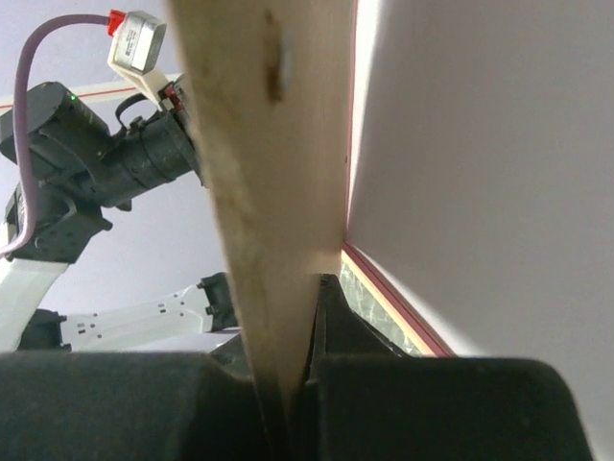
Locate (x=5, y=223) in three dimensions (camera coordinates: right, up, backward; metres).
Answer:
(-0.291, 0.007, -0.418)

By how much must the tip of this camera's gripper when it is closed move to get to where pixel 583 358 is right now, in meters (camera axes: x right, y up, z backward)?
(0.155, -0.056, -0.079)

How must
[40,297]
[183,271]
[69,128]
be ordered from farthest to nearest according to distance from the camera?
[183,271] → [40,297] → [69,128]

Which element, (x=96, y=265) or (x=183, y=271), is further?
(x=183, y=271)

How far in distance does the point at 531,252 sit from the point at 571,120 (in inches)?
3.21

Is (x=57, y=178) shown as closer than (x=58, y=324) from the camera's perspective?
Yes

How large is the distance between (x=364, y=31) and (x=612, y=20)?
20.0cm

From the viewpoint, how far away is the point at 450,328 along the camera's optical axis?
1.113ft

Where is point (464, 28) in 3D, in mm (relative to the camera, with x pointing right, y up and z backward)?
(95, 122, -243)

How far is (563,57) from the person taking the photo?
19.3 centimetres

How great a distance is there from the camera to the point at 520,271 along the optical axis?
254 mm

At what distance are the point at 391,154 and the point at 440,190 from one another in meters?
0.064

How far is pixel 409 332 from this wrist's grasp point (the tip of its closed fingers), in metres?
0.259

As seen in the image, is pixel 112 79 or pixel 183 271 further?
pixel 183 271

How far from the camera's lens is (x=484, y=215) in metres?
0.270

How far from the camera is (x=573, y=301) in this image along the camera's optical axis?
0.225 meters

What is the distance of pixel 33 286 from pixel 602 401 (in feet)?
1.624

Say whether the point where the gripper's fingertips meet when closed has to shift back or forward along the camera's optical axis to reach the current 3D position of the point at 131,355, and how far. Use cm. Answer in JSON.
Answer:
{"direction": "back", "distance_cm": 11.5}

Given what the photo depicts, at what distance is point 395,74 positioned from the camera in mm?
315

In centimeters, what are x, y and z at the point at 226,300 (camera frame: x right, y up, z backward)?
(-12.4, -10.8, -65.7)

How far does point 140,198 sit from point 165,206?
0.052 metres

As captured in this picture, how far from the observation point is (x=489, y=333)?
0.974 ft

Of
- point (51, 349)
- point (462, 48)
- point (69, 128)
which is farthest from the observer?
point (51, 349)

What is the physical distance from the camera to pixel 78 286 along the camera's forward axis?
89.5 cm

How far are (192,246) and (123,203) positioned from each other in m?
0.550

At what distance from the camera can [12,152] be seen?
0.343m

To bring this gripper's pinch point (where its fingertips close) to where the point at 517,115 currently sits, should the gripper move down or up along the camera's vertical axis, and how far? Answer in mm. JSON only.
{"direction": "up", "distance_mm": 83}
